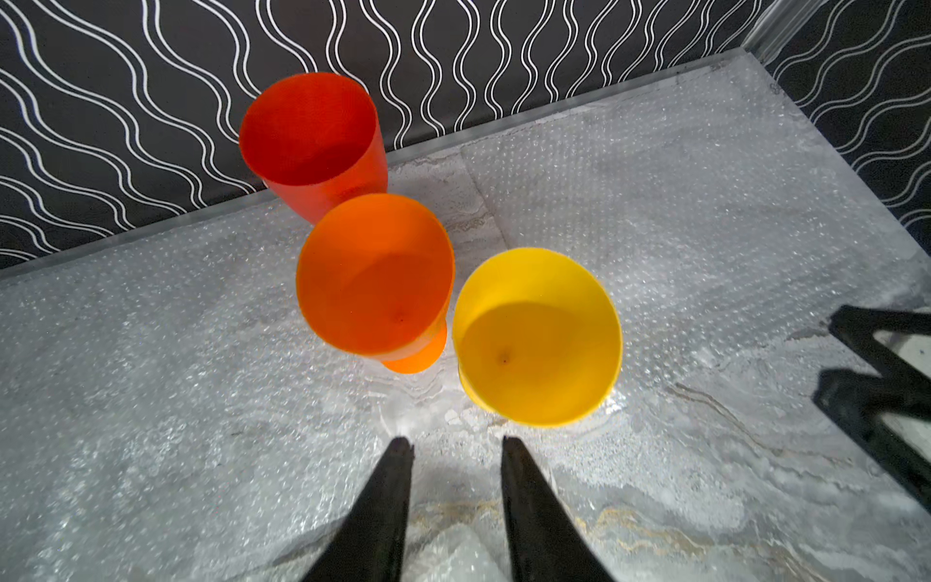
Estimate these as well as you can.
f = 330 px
how far ahead of the gripper tips is the bubble wrap at x=195, y=435 along its axis
A. 8.2 centimeters B. 13.7 centimeters
B. 13.7 centimeters
Does aligning the hand with the bubble wrap at x=195, y=435 involve moving right?
A. Yes B. No
B. No
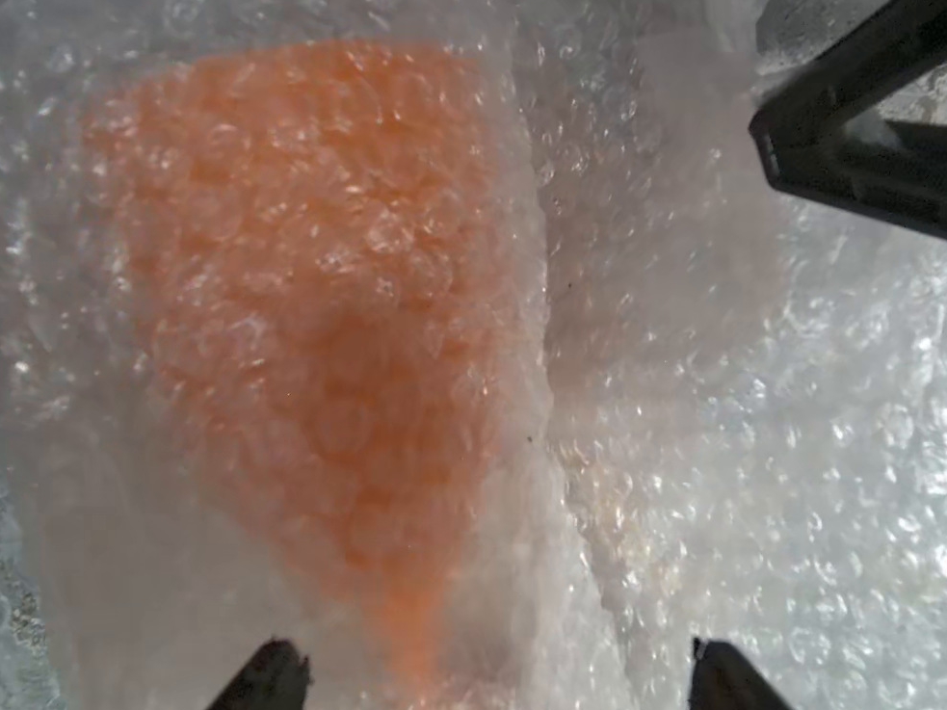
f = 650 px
how far ahead of the gripper tips is the bubble wrap sheet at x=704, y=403 along its axis
A. 14.4 centimeters B. 9.8 centimeters
B. 9.8 centimeters
Does aligning the hand with the bubble wrap sheet involve moving right?
A. Yes B. No
A. Yes
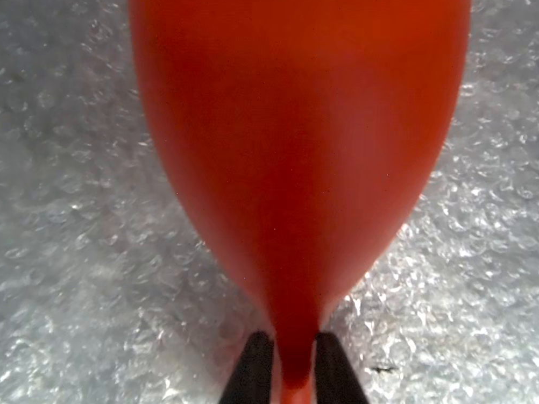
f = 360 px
how far ahead of the gripper tips is the bubble wrap sheet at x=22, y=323 along its axis
A. 8.1 centimeters B. 5.1 centimeters C. 3.2 centimeters D. 2.0 centimeters
C. 3.2 centimeters
Does aligning the hand with the bubble wrap sheet involve moving right?
A. No B. Yes
A. No
